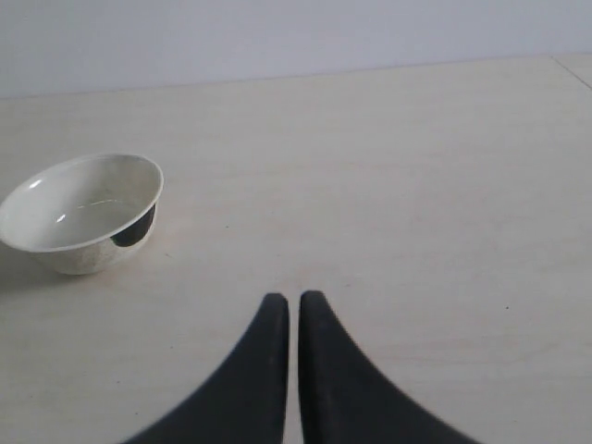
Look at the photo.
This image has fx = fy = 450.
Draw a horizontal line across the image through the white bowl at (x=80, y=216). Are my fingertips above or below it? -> below
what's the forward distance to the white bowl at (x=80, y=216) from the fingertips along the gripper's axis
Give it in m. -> approx. 0.280 m
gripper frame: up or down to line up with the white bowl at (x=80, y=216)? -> down
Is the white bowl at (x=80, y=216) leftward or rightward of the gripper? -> left
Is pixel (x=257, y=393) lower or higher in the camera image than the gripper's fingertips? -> lower
